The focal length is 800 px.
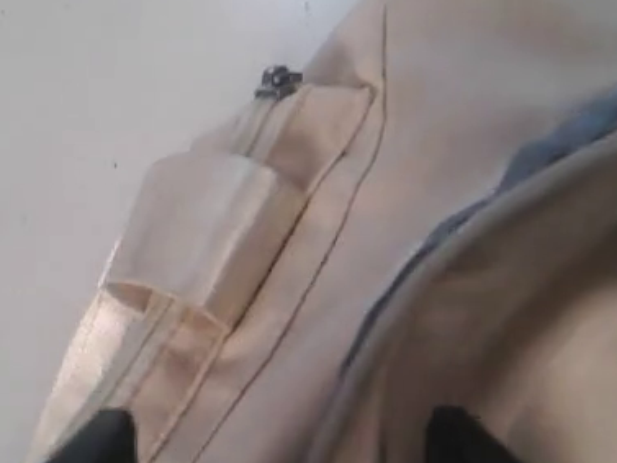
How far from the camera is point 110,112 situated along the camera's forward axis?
393mm

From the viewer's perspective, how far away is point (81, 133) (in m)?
0.391

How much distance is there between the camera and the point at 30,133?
40.2 centimetres

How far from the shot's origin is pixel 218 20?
1.331ft

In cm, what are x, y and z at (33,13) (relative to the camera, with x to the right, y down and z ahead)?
(-15.3, -12.1, 44.7)

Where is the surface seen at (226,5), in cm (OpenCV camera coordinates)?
(-4.2, -11.4, 41.0)

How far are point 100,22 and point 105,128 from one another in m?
0.075

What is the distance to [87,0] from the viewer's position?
0.440 meters

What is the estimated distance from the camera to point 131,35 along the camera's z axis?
0.417 metres

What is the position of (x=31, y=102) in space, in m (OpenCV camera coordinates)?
(-0.143, -0.067, 0.412)

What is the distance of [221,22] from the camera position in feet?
1.327

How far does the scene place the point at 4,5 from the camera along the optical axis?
0.457m

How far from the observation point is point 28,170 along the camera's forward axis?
0.389m
